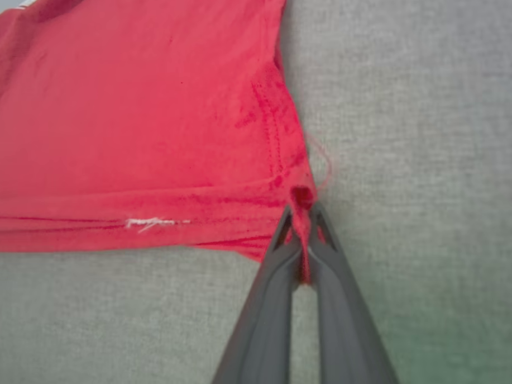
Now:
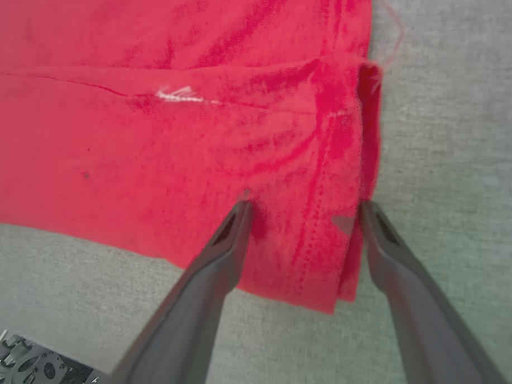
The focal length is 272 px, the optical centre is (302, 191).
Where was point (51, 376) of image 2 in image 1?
out of view
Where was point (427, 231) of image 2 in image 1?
[346, 205]
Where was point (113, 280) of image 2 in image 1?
[68, 297]
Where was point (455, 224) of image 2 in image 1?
[368, 195]
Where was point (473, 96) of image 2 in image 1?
[366, 99]
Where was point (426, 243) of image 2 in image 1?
[347, 216]
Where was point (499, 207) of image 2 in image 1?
[402, 175]
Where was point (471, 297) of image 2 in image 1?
[395, 261]
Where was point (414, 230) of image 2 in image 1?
[334, 205]
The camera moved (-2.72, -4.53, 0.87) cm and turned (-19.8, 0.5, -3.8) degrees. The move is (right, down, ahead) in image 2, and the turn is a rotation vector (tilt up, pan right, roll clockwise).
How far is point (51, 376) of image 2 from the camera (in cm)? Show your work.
Match in image 1: out of view, so can't triangulate
Estimated depth ≈ 37.8 cm
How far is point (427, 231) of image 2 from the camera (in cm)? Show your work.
Match in image 1: (346, 205)
Lens distortion: small
Corrected for the turn = (346, 205) rotated by (19.8, -0.5, 3.8) degrees = (347, 112)
Parallax in y = 112 − 231 = -119 px
Pixels from centre = 112 − 191 = -79 px
Depth = (focal length × move down − pixels from centre × move ahead) / parallax = (272 × (-4.53) − (-79) × 0.87) / (-119) = (-1232.16 − (-68.73)) / (-119) = -1163.43 / (-119) = 9.8 cm
